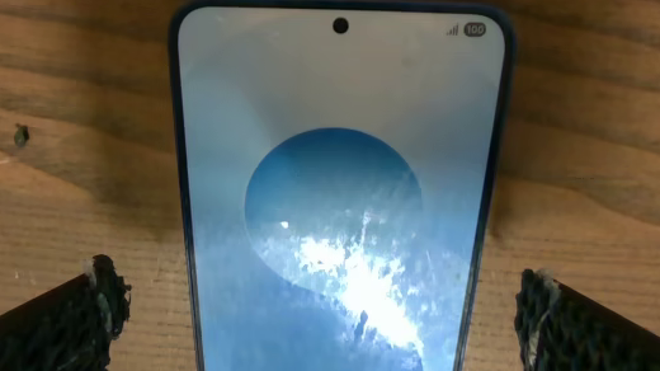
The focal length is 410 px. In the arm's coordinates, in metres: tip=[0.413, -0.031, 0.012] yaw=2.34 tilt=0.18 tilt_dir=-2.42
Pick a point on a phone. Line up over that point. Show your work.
Phone: at (340, 95)
Spot straight below the gripper: (318, 259)
Gap right in the picture ≈ 0.006 m
Gap up in the picture ≈ 0.045 m
Picture right, in the arm's axes = (cos(yaw), sin(yaw)) = (cos(2.34), sin(2.34)) = (-0.696, 0.718)
Picture up, in the arm's axes = (-sin(yaw), cos(yaw)) = (-0.718, -0.696)
Move = gap right × picture right + gap up × picture up = 0.006 × (-0.696, 0.718) + 0.045 × (-0.718, -0.696) = (-0.036, -0.027) m
Target = tip + move = (0.413, -0.031) + (-0.036, -0.027) = (0.377, -0.058) m
Distance to move = √((-0.036)² + (-0.027)²) = 0.045 m
Lined up before the move (within 0.02 m)? 0.045 ≥ 0.02, so no
